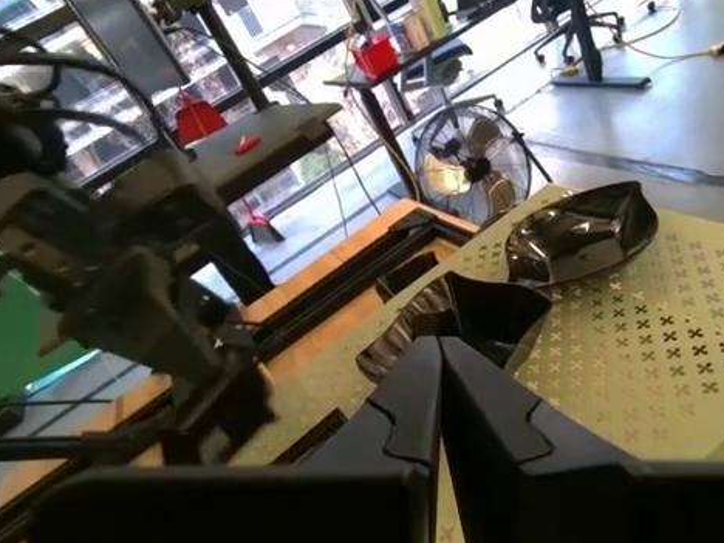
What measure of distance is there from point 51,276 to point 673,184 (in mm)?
2296

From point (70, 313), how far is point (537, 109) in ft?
11.286

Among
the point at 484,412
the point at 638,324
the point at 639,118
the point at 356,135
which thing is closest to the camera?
the point at 484,412

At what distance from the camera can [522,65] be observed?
3.769 m

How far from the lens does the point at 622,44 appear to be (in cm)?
339.0

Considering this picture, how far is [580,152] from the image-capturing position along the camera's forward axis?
2553mm

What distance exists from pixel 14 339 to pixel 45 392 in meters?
0.381

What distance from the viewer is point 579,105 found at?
9.780 feet

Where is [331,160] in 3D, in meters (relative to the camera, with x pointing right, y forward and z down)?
(-0.211, 3.658, -0.807)

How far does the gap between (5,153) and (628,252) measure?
353mm

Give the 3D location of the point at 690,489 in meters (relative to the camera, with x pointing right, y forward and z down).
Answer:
(0.023, 0.033, 0.015)

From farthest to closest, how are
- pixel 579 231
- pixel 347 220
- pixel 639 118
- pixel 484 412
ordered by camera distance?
pixel 347 220 > pixel 639 118 > pixel 579 231 > pixel 484 412

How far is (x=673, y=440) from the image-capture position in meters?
0.199

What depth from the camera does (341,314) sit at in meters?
0.701

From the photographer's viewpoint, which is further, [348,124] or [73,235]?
[348,124]

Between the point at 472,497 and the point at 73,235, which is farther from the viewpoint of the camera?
the point at 73,235

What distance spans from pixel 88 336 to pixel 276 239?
3.274 meters

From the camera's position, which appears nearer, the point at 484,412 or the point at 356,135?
the point at 484,412

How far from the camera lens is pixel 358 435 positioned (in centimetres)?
6.5

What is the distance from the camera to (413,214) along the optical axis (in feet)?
2.623

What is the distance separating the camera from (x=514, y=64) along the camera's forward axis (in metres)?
3.769

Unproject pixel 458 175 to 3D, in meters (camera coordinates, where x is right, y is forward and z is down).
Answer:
(0.431, 2.192, -0.424)

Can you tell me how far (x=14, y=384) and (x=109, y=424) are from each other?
3.106 meters
